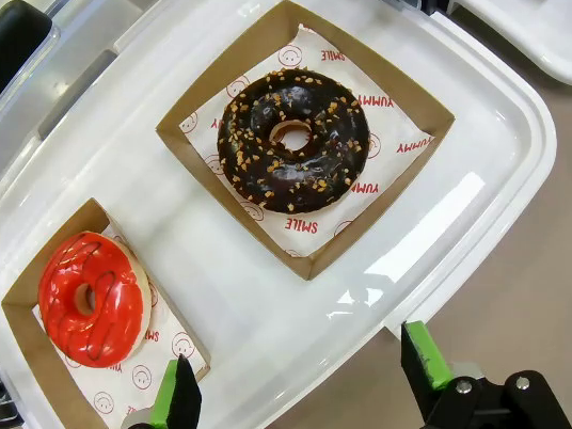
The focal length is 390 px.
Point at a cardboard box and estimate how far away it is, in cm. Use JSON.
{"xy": [274, 29], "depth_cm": 24.7}
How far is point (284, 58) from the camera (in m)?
0.260
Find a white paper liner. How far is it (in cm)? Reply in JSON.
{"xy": [398, 141], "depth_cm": 23.7}
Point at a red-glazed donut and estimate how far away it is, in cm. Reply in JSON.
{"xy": [99, 338], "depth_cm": 23.5}
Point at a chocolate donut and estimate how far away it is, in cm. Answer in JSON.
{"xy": [286, 180], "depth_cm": 21.6}
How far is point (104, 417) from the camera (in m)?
0.257
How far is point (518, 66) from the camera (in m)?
0.227
